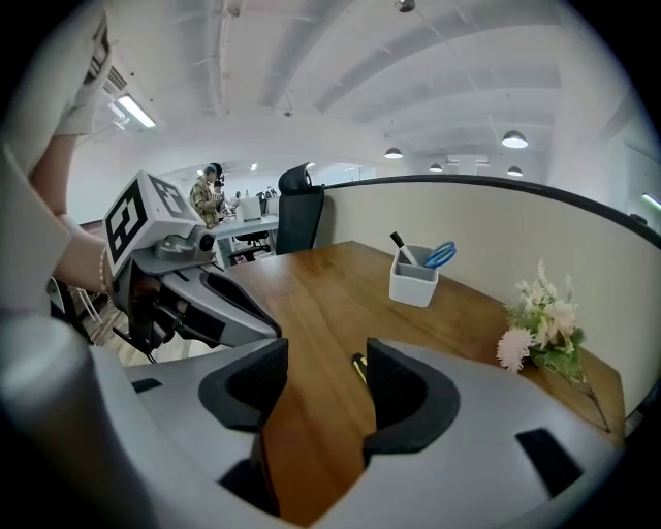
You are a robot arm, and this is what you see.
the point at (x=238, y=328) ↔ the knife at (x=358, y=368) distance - 0.158 m
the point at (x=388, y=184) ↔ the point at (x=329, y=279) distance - 0.404 m
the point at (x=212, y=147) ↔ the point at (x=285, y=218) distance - 4.173 m
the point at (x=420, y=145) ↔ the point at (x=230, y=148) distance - 5.626 m
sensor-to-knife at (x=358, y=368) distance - 0.179 m
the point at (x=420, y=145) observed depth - 3.915 m
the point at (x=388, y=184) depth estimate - 0.512 m
